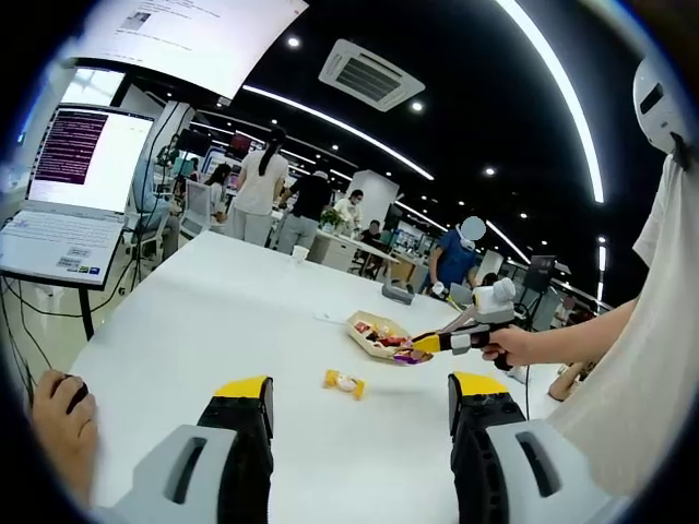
The spot at (351, 206) vs the spot at (247, 294): how much deeper into the scene is the first in meters? Digits only. -> 3.75
From the camera's point of view, how much farther is the spot at (458, 276) than the spot at (415, 406) in meters? Digits only. -> 1.43
Find the depth of the spot at (359, 126). (in meters) Digits only. -> 3.59
What's farther from the viewpoint: the spot at (193, 381) or the spot at (293, 242)? -> spot at (293, 242)
